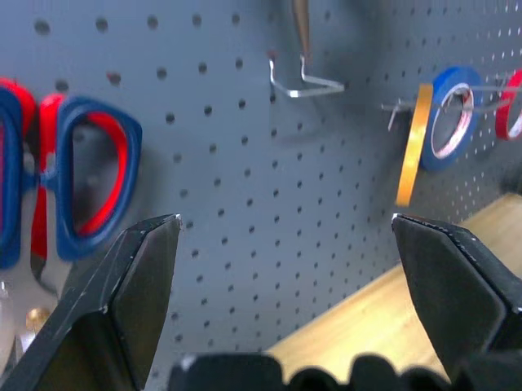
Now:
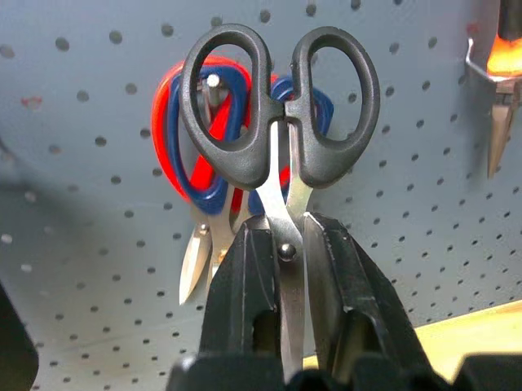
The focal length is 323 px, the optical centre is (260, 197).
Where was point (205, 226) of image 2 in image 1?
[7, 283]
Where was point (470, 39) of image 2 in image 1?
[271, 63]
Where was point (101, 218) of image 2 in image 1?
out of view
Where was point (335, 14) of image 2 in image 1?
[133, 32]
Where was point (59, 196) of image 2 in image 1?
out of view
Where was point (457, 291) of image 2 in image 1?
[314, 292]
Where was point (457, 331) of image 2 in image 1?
[321, 330]
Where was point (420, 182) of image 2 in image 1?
[256, 195]
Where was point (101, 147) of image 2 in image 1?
out of view
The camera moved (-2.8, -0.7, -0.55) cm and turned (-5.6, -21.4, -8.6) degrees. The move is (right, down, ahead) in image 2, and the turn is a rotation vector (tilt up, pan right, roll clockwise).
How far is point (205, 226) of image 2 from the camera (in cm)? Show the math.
Same point in image 1: (7, 283)
Lens distortion: too large to triangulate
Depth by eye: about 19.7 cm
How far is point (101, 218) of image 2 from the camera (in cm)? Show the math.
Same point in image 1: out of view, so can't triangulate
Depth by eye: about 20.0 cm
